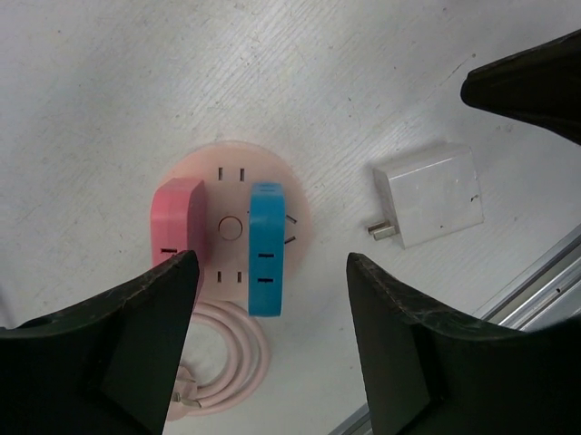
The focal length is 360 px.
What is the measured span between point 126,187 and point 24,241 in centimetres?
8.2

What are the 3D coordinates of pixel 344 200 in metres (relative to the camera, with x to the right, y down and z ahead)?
(0.043, -0.014, 0.250)

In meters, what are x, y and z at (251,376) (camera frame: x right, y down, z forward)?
(-0.026, 0.125, 0.285)

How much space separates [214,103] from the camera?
22.7 centimetres

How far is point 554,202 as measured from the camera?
261mm

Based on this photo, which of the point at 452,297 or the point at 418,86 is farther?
the point at 452,297

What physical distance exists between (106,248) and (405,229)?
0.203 meters

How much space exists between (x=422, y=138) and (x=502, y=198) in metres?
0.078

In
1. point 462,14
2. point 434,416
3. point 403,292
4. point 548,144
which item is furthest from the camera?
point 548,144

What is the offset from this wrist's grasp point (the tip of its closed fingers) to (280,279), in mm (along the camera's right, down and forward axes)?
(4, 11, 20)

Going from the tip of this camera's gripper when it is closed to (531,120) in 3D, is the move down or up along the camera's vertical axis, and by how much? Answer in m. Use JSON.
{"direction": "up", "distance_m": 0.051}

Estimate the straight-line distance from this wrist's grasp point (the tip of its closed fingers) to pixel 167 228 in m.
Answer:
0.049

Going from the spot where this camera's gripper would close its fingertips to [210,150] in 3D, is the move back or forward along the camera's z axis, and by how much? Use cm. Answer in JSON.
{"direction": "forward", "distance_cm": 5.9}

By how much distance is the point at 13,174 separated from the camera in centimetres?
23.1

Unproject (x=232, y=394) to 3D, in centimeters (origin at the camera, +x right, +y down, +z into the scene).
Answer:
(-4.1, 14.2, 29.0)

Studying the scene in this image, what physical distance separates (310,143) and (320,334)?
147 millimetres

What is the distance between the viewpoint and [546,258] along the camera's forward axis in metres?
0.275

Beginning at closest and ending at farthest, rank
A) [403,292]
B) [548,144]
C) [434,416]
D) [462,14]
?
[434,416]
[403,292]
[462,14]
[548,144]

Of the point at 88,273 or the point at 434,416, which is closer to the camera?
the point at 434,416

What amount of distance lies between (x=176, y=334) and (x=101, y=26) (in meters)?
0.193

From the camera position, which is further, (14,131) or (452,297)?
(452,297)

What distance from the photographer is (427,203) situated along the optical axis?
225 mm

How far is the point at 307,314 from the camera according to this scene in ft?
0.896

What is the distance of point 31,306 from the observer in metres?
0.256

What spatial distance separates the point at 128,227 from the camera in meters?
0.245

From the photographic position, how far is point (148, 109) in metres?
0.226

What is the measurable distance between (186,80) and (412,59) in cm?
14.5
